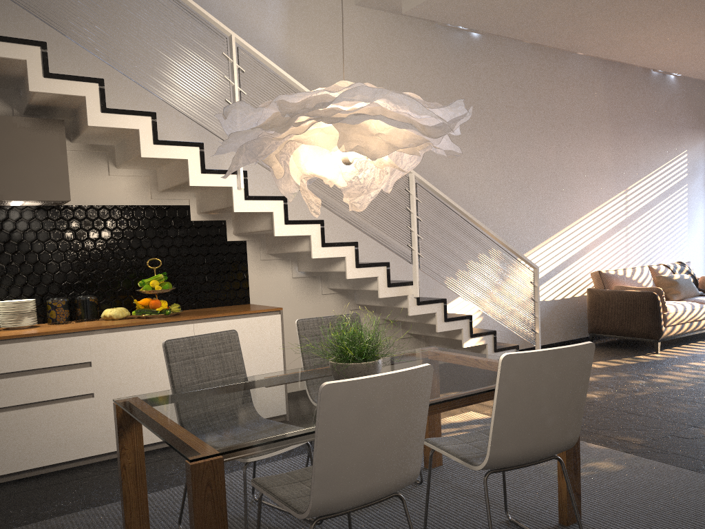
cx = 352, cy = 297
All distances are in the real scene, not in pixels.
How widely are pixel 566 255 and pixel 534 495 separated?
16.1 feet

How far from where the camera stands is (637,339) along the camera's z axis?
6.90 metres

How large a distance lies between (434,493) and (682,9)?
5317 millimetres

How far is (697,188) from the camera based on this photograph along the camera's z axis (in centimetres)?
907

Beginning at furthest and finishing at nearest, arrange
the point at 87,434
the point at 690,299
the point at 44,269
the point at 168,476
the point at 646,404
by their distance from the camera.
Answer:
1. the point at 690,299
2. the point at 646,404
3. the point at 44,269
4. the point at 87,434
5. the point at 168,476

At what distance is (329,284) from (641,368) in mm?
3209

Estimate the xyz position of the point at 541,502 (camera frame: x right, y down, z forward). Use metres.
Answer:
(0.94, 1.01, 3.03)

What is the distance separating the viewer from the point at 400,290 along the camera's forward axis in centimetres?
491

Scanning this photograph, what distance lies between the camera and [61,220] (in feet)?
14.2

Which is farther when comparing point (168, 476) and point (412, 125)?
point (168, 476)

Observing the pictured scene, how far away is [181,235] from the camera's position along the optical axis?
4799 millimetres

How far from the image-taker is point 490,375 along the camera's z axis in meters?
2.72

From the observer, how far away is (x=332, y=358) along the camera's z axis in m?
2.73

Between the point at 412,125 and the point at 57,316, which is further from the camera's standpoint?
the point at 57,316

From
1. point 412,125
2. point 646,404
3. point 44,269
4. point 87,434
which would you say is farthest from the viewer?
point 646,404

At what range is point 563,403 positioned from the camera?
7.46 ft

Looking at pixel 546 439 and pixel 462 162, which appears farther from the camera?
pixel 462 162

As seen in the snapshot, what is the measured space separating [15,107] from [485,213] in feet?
14.9

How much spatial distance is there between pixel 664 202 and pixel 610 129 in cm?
155

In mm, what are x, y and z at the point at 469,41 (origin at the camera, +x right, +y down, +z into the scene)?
(1238, -2704, 6432)

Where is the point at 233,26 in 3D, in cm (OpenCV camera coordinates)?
(-98, -222, 498)

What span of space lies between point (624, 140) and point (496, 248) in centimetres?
383

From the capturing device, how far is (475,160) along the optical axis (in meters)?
6.55
